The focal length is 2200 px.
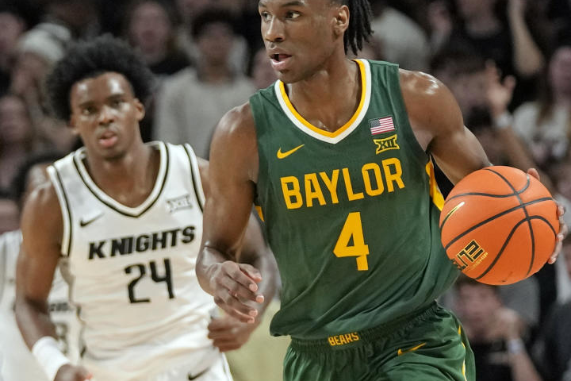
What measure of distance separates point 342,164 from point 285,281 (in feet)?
1.74

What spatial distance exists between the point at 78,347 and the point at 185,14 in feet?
27.8

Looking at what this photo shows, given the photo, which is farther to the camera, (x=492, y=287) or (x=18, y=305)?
(x=492, y=287)

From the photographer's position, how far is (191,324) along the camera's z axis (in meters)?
9.16

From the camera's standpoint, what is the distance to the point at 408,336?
7286 millimetres

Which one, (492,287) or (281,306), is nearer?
(281,306)

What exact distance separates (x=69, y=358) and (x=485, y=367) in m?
3.32

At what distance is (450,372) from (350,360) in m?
0.35

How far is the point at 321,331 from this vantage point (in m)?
7.36

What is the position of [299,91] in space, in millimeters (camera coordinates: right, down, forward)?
(47, -336, 7474)

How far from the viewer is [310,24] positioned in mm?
7181

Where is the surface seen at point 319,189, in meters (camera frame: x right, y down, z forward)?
(0.11, 0.00, 7.22)

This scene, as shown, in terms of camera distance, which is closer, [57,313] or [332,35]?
[332,35]

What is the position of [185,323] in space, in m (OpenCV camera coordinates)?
(-0.41, 0.55, 9.12)

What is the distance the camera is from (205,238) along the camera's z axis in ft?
24.5

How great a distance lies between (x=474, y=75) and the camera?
1474cm

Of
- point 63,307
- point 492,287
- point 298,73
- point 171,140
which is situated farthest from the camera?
point 171,140

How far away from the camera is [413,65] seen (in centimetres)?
1633

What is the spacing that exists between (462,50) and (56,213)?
634 centimetres

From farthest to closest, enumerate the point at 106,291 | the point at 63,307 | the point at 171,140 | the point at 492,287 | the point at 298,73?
the point at 171,140 → the point at 492,287 → the point at 63,307 → the point at 106,291 → the point at 298,73

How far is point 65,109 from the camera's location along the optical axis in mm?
9839

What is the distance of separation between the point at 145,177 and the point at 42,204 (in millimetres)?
485

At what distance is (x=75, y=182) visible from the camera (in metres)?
9.29
